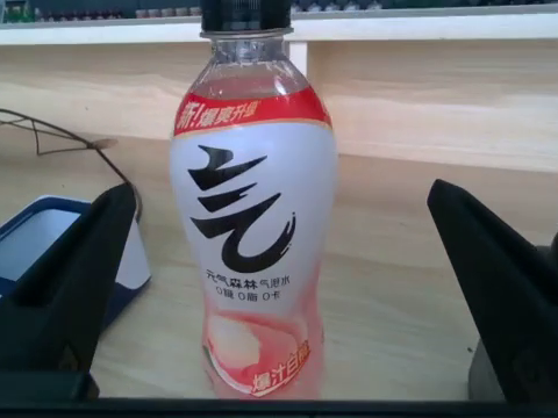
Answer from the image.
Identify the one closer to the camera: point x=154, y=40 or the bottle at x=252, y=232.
The bottle at x=252, y=232.
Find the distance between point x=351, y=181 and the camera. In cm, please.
About 44.6cm.
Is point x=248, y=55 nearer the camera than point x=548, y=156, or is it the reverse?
Point x=248, y=55.
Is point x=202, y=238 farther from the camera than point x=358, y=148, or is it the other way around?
Point x=358, y=148.
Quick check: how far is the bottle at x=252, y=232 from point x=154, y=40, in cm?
About 38.2cm.
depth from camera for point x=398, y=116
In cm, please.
About 46.7cm.
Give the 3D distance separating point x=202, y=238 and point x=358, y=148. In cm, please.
About 40.1cm.
